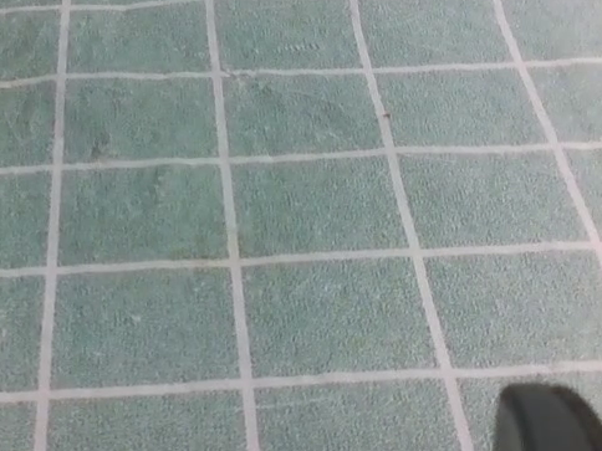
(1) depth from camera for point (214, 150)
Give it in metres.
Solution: approximately 0.346m
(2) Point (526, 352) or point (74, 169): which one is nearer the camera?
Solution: point (526, 352)
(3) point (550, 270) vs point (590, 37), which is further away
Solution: point (590, 37)
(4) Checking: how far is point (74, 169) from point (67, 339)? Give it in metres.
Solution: approximately 0.069m
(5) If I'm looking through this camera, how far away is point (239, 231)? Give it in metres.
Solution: approximately 0.320m
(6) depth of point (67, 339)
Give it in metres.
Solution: approximately 0.290m
